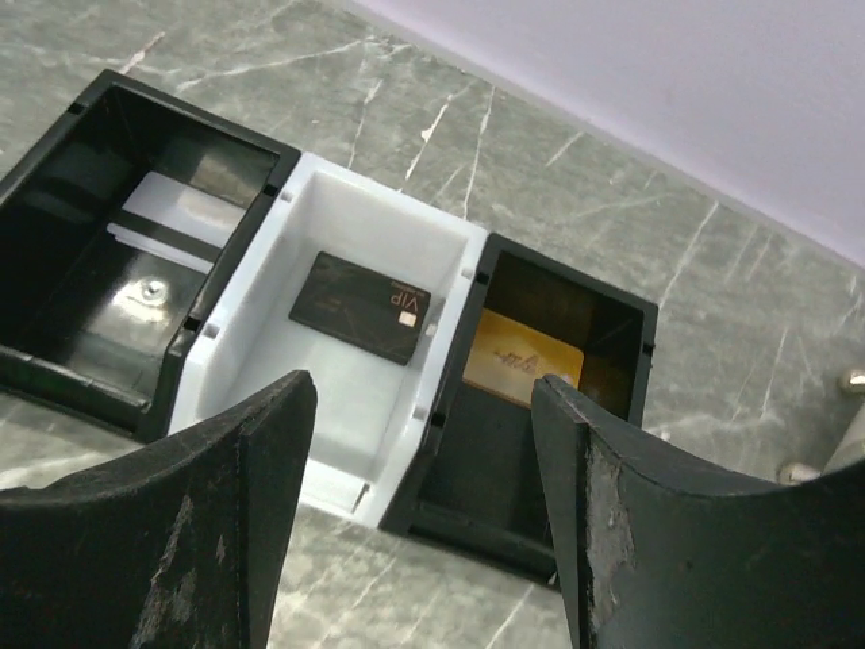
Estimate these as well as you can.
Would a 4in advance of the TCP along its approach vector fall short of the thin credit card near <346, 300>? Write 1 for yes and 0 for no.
1

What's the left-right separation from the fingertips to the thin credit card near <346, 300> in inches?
Left: 2.5in.

